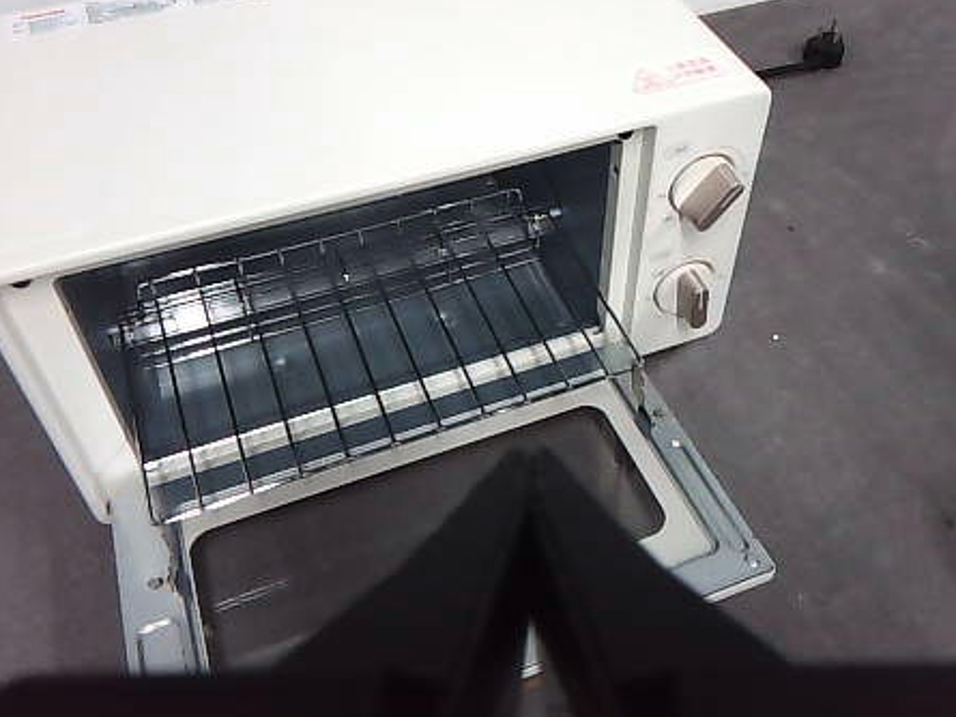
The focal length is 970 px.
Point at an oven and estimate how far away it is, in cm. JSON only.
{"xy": [336, 230], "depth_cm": 61.2}
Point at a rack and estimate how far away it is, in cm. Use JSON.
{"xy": [284, 363], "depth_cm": 57.5}
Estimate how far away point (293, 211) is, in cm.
40.3
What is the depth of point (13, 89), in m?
0.461
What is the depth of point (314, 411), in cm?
52.6
